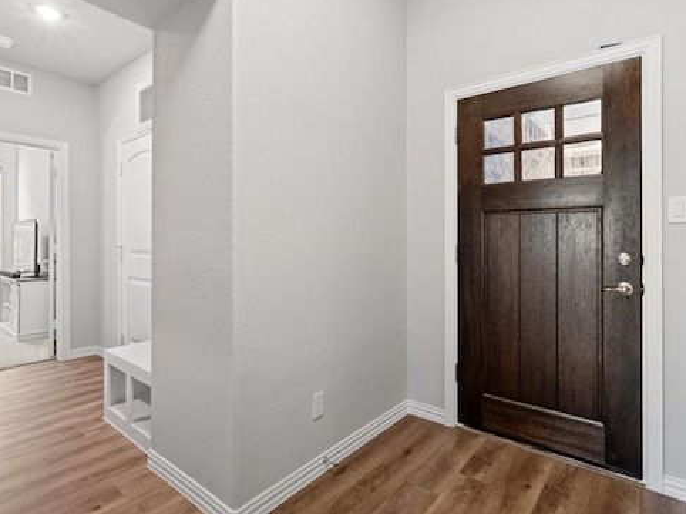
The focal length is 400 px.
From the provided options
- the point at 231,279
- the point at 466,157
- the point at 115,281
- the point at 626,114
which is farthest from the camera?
the point at 115,281

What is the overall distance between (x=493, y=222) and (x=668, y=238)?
31.1 inches

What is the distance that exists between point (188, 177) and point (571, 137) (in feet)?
6.24

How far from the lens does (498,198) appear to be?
2.30 m

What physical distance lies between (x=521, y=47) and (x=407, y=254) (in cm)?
136

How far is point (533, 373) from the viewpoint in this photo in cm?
222

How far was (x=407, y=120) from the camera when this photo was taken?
2.70 m

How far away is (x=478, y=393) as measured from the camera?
2.41m

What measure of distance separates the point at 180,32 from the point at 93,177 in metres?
3.02

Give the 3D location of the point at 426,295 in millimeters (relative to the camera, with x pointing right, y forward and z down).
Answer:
(545, 2647, 250)

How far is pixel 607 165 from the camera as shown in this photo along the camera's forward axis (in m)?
1.97

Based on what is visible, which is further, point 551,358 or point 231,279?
point 551,358

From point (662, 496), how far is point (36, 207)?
7.42m

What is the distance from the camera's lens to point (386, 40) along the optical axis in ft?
8.22

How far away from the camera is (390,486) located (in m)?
1.92

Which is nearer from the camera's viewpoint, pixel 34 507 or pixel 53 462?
pixel 34 507

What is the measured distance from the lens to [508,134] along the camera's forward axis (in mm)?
2285

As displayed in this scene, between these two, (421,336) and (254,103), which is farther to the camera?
(421,336)

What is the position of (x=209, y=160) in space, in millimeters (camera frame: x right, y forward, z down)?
(-565, 1704, -412)

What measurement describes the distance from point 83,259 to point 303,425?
344 centimetres

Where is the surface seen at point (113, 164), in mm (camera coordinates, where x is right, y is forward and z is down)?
(-2301, 4007, -928)

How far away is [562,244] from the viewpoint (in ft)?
6.89

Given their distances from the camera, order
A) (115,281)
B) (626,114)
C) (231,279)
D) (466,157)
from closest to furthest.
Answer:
(231,279) < (626,114) < (466,157) < (115,281)
